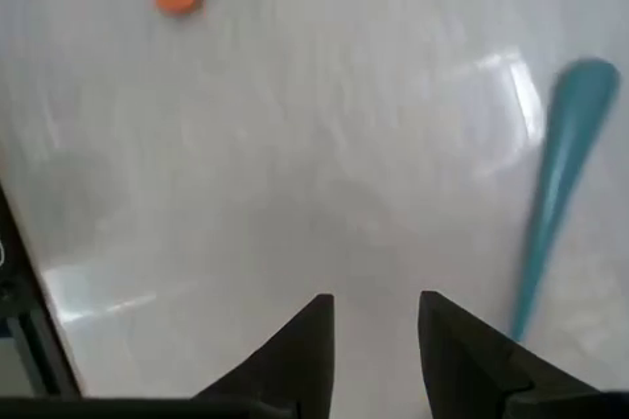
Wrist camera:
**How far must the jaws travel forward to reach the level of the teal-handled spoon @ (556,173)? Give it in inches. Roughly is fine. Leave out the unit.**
2

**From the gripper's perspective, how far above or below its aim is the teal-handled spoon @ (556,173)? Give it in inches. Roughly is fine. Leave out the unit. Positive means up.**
+1

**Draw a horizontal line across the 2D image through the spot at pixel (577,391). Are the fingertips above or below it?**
above

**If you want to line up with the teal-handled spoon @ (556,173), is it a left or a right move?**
right

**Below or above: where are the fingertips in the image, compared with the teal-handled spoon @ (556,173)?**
below

